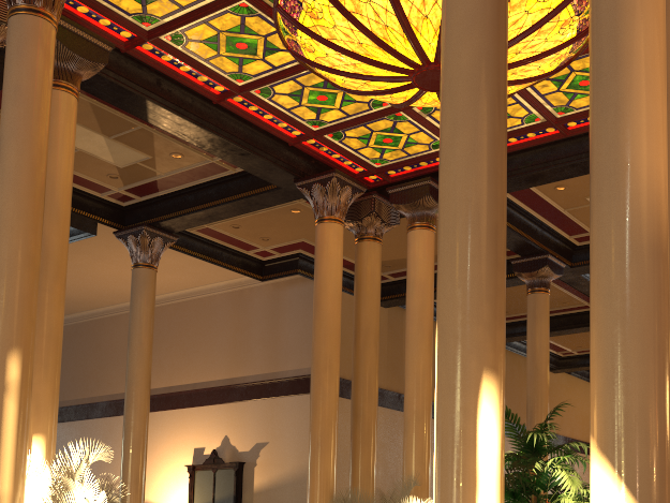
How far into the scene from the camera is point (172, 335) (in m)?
18.5

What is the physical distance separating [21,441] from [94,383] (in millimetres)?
13090

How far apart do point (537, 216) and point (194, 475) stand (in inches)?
310

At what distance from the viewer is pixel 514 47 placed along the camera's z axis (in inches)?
341

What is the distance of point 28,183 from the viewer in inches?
292

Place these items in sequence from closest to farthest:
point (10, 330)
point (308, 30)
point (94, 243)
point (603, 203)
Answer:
point (603, 203)
point (10, 330)
point (308, 30)
point (94, 243)

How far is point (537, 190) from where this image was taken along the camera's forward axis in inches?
510

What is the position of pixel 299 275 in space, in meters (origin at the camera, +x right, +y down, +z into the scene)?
(-0.58, 0.41, 15.93)

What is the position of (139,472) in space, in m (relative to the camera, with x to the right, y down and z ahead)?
(-2.71, 3.07, 12.97)

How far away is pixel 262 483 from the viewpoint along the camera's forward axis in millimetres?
16097

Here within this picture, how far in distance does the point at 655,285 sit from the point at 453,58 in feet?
5.46

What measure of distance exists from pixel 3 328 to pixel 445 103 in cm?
382

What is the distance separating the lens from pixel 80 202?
13589 mm

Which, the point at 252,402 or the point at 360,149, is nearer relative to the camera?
the point at 360,149

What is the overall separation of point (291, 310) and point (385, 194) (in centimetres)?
444

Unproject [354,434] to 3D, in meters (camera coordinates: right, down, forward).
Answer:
(0.27, 2.31, 11.70)

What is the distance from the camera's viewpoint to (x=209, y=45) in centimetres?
980

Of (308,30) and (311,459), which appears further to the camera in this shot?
(311,459)

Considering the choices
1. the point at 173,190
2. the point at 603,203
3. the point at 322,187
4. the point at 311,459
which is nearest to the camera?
the point at 603,203

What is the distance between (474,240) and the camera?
4665 mm

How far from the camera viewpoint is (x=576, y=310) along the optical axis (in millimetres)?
18744

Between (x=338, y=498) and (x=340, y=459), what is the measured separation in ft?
17.1

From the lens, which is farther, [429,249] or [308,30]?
[429,249]
